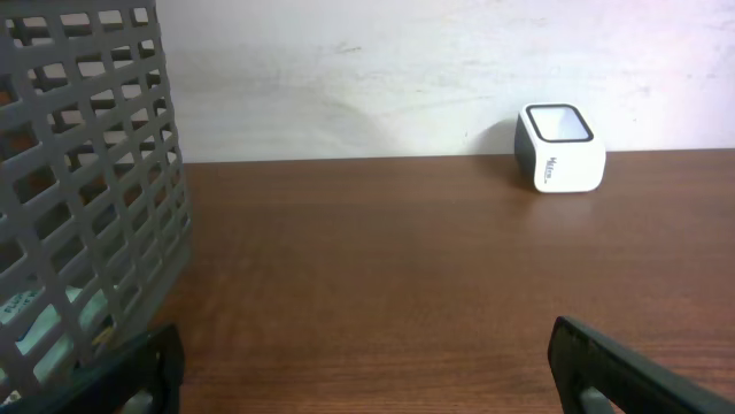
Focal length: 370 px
Prompt: Of point column 567, row 54 and point column 155, row 266, is the latter farther from the camera?
Response: no

Prompt: Please report the distance between the lens and point column 588, row 79.
Response: Roughly 0.561 m.

Prompt: What's the camera's distance to point column 207, row 184?
Response: Roughly 0.563 m from the viewpoint.

Prompt: Which object, point column 448, row 373 or point column 716, row 254, has more distance to the camera?
Response: The farther one is point column 716, row 254.

